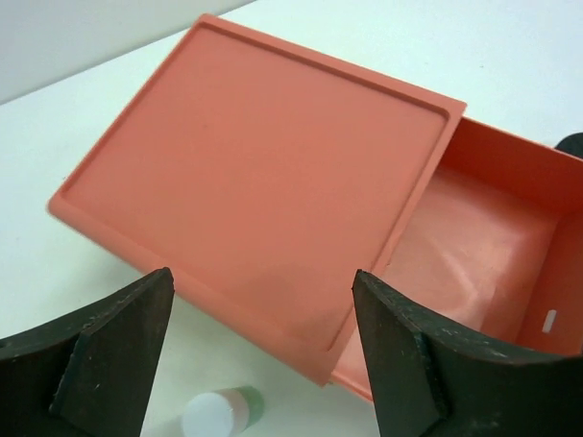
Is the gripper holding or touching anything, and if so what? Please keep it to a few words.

Nothing clearly held; its jaws are open

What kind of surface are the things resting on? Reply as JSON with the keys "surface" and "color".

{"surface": "plain, smooth flat surface", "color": "white"}

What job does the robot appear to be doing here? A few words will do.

Opening or closing a box

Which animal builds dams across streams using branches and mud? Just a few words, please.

The beaver

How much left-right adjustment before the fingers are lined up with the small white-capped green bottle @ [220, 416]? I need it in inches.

1 inch left

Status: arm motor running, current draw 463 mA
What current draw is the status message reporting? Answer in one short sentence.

The reported current draw is 463 mA.

